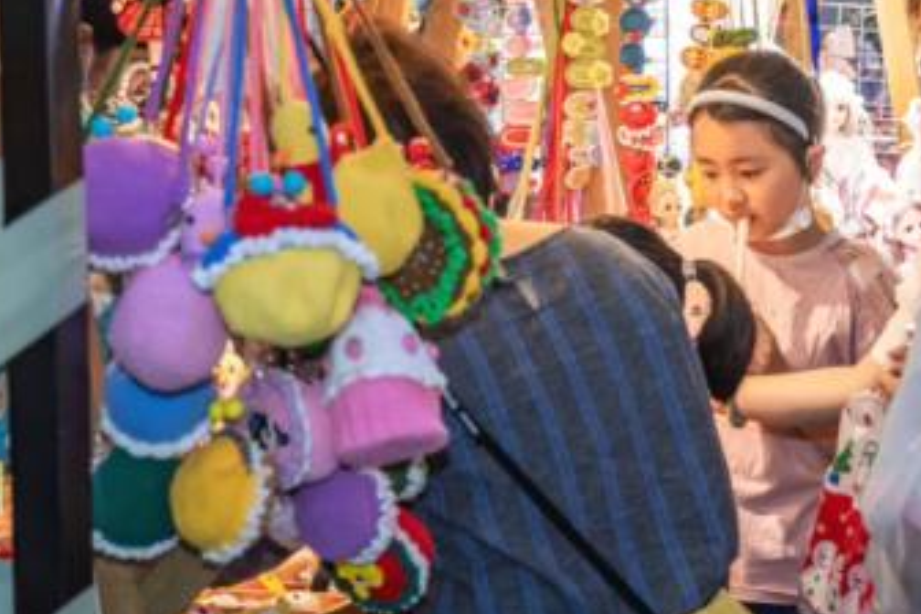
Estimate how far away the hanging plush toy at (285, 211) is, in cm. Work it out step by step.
Edges: (324, 128), (225, 327)
Physical span ≈ 19.3 cm
Span in the image = √((324 − 225)² + (327 − 128)²) = 222 px
Focal length ≈ 2260 px
Depth = focal length × physical span ÷ span in the image = 2260 × 19.3 ÷ 222 = 196.5 cm
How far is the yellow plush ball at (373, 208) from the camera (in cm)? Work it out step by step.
Edges: (352, 151), (399, 270)
Physical span ≈ 11.8 cm
Span in the image = √((399 − 352)² + (270 − 151)²) = 128 px
Depth = focal length × physical span ÷ span in the image = 2260 × 11.8 ÷ 128 = 208.3 cm
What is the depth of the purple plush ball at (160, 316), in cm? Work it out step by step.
Edges: (135, 271), (193, 387)
Physical span ≈ 11.5 cm
Span in the image = √((193 − 135)² + (387 − 271)²) = 130 px
Depth = focal length × physical span ÷ span in the image = 2260 × 11.5 ÷ 130 = 199.9 cm
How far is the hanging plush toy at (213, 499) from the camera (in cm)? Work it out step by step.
Edges: (220, 435), (220, 563)
Physical span ≈ 11.5 cm
Span in the image = 563 − 435 = 128 px
Depth = focal length × physical span ÷ span in the image = 2260 × 11.5 ÷ 128 = 203.0 cm
